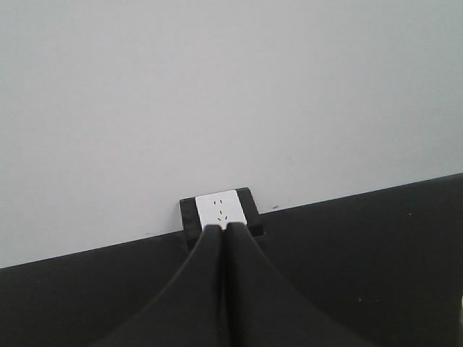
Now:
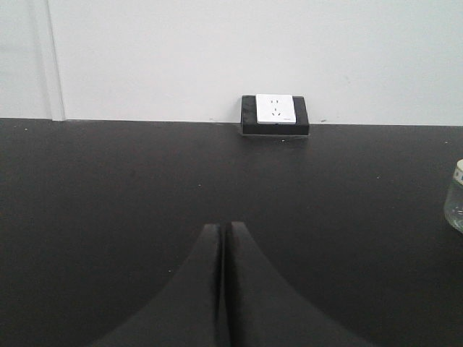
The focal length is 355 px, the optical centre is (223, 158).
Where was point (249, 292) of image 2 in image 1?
on the gripper
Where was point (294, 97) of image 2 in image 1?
[239, 191]
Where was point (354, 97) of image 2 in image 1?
[302, 176]
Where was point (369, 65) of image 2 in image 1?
[309, 141]
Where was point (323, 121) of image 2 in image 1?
[275, 208]
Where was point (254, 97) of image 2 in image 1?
[193, 200]
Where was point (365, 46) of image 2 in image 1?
[301, 123]
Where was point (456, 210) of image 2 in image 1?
out of view
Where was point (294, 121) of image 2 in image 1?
[244, 223]
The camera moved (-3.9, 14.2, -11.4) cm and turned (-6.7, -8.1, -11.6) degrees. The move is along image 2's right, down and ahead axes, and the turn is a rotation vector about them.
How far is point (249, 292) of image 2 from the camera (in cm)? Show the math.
Same point in image 1: it moves with the camera, so can't triangulate
Depth by eye ≈ 7.7 cm
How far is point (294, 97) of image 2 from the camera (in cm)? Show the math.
Same point in image 1: (239, 191)
Lens distortion: small
Corrected for the turn = (239, 191) rotated by (6.7, 8.1, 11.6) degrees = (287, 157)
Shift in y = 157 − 97 = 60 px
Pixels from centre = 157 − 158 = -1 px
Depth = (focal length × move down − pixels from centre × move ahead) / shift = (355 × 14.2 − (-1) × (-11.4)) / 60 = (5041 − 11.4) / 60 = 5029.6 / 60 = 83.8 cm
